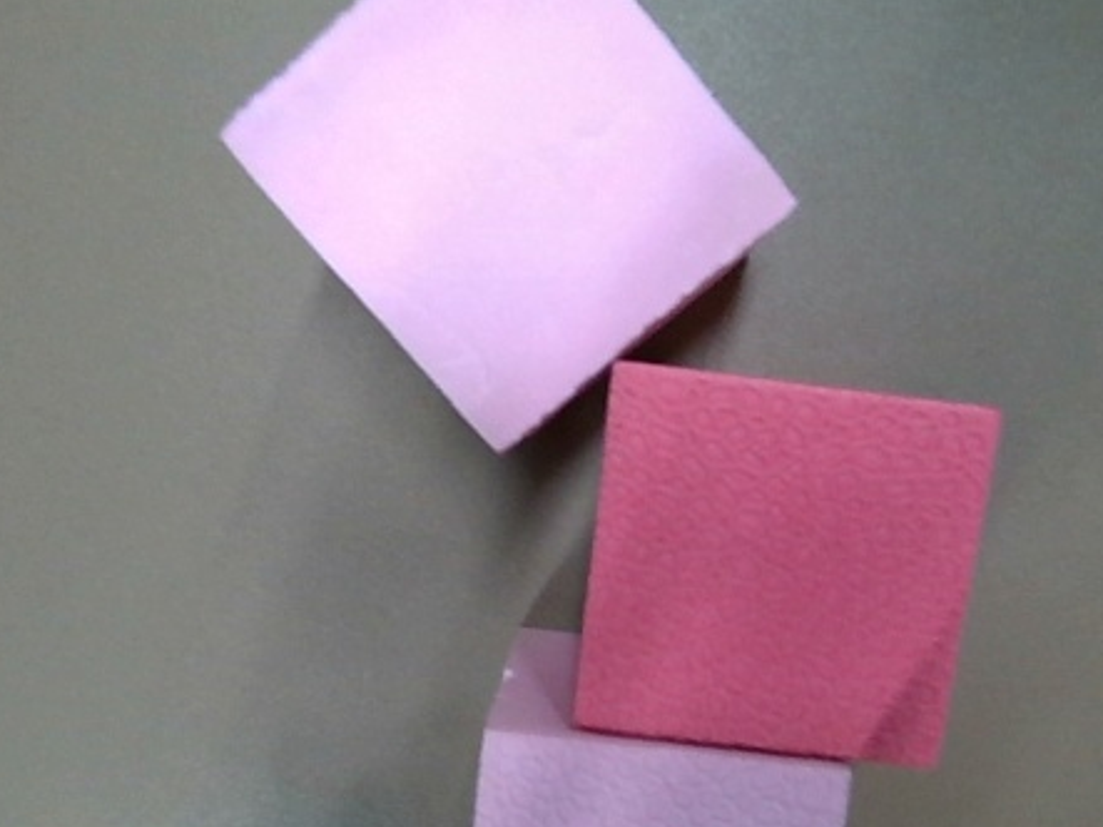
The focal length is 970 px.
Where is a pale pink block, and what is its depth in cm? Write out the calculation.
Position in the image: (494, 145)
Edges: (354, 288), (662, 35)
Apparent size = sqrt((662 - 354)**2 + (288 - 35)**2) = 399 px
Actual size ~ 5.7 cm
Depth = focal length * actual size / apparent size = 970 * 5.7 / 399 = 13.9 cm
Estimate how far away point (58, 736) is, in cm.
21.8
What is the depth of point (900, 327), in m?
0.20
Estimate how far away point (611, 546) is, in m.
0.15
